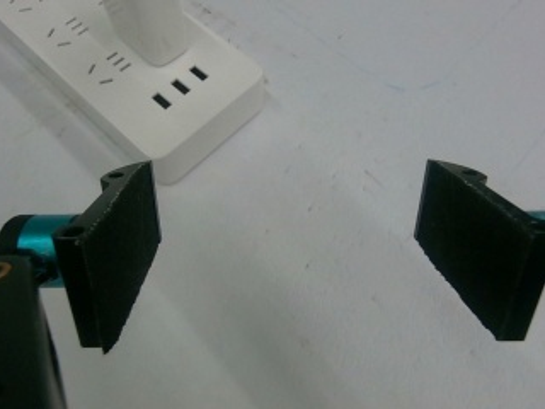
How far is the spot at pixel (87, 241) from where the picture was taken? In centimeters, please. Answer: around 7.2 centimeters
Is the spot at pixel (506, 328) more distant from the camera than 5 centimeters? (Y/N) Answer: Y
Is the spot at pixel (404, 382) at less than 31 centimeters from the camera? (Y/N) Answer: Y
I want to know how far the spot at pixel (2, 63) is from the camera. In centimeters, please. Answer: around 24.4 centimeters
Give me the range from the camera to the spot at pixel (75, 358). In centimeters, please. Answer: around 17.3 centimeters
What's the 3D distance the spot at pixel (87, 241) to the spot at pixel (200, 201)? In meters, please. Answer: around 0.139 meters
